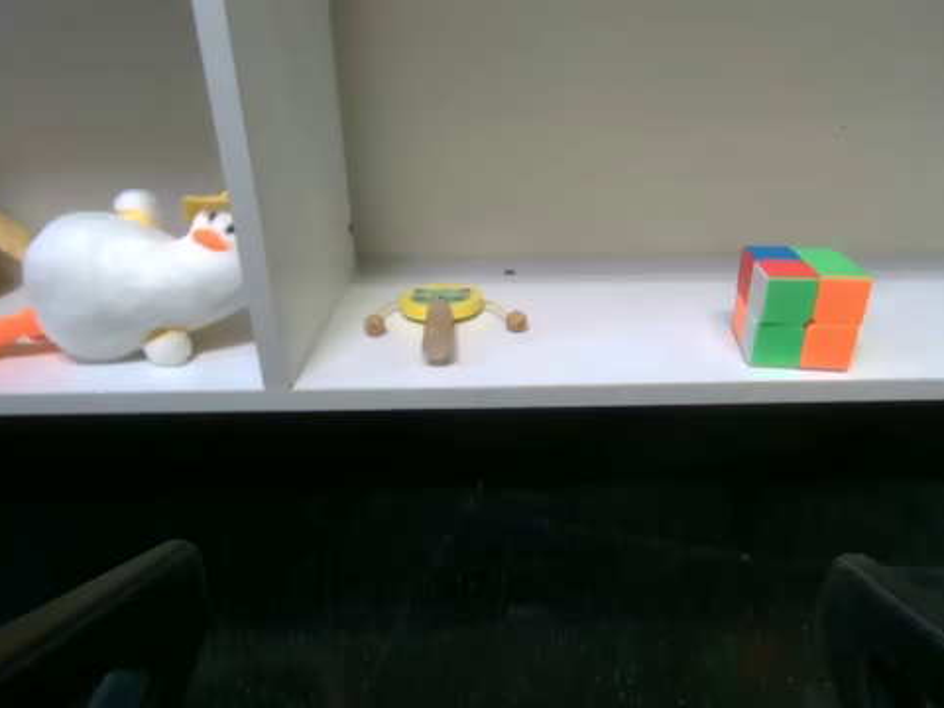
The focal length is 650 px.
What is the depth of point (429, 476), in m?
0.393
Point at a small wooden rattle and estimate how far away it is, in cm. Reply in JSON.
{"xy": [443, 313], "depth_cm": 37.6}
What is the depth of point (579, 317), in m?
0.396
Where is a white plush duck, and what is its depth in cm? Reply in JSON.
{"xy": [113, 286], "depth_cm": 31.8}
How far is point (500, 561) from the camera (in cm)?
33.2
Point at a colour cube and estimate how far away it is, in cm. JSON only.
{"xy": [799, 305], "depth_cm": 32.2}
